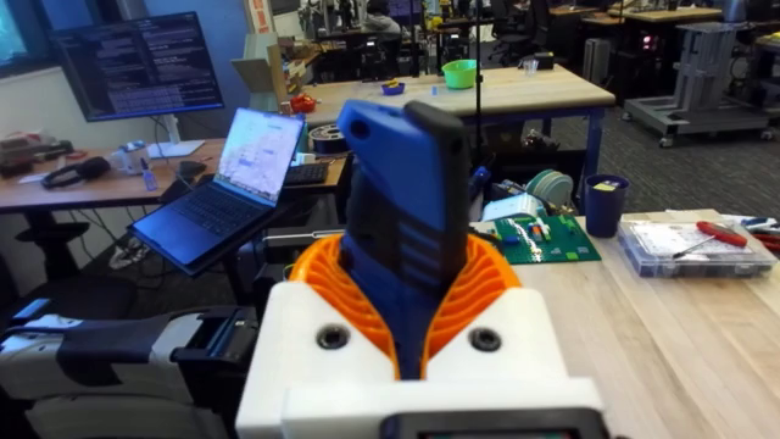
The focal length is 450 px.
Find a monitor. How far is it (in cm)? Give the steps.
Location: (144, 64)
Opposite edges: (67, 75), (211, 59)
Apparent size = √((211 − 67)² + (75 − 59)²) = 145 px
Physical size ≈ 58.5 cm
Distance from the camera = focal length × physical size ÷ apparent size = 450 × 58.5 ÷ 145 = 181.6 cm
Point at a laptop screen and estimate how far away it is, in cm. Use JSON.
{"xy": [257, 151], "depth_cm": 112.0}
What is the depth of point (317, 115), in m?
2.232
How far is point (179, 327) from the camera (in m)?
0.401
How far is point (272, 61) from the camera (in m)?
2.295
